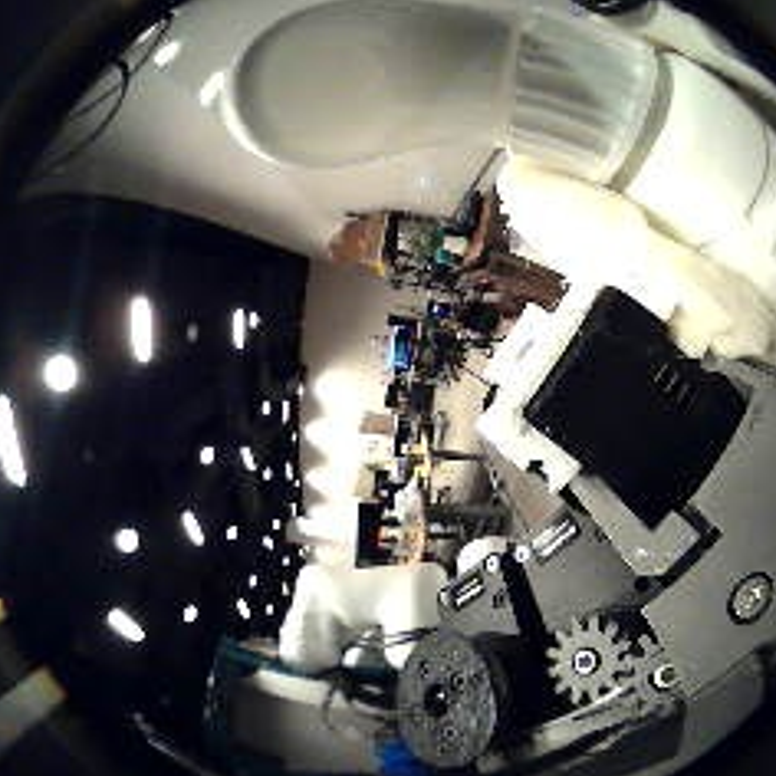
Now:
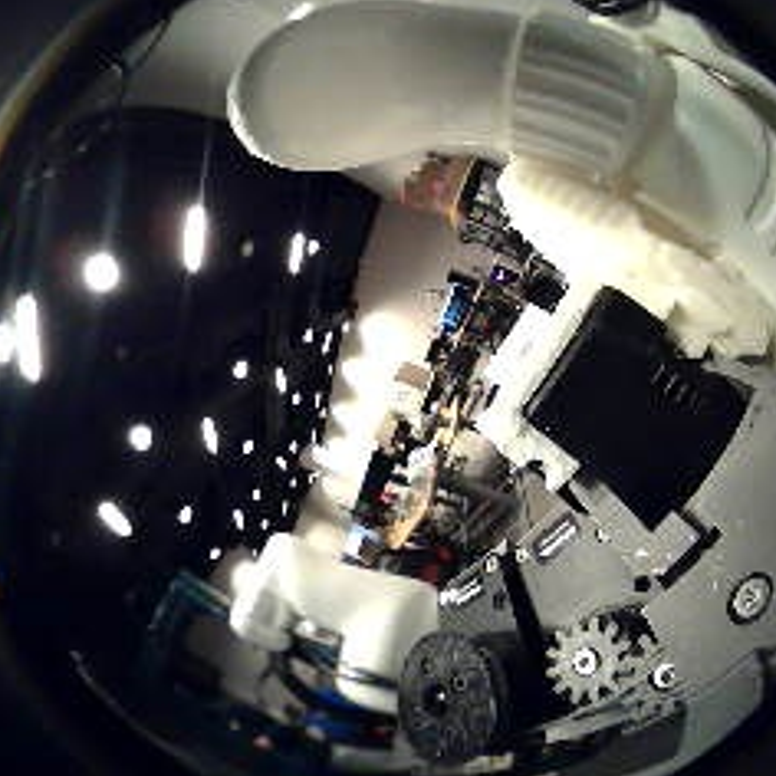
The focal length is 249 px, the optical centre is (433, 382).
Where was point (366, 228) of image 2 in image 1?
[301, 291]
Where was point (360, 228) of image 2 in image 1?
[295, 292]
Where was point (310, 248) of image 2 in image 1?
[251, 320]
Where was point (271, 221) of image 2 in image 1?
[211, 302]
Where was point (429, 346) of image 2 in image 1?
[385, 392]
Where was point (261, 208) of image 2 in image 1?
[199, 291]
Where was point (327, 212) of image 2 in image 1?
[261, 283]
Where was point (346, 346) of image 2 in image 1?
[305, 411]
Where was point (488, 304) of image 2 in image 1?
[430, 338]
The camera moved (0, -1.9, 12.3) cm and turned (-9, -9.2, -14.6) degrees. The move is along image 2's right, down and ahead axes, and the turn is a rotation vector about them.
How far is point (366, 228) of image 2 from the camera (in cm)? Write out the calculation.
Match in image 1: (301, 291)
Lens distortion: too large to triangulate
Depth by eye ≈ 538.2 cm
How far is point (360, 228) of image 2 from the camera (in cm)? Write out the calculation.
Match in image 1: (295, 292)
Lens distortion: too large to triangulate
Depth by eye ≈ 514.9 cm
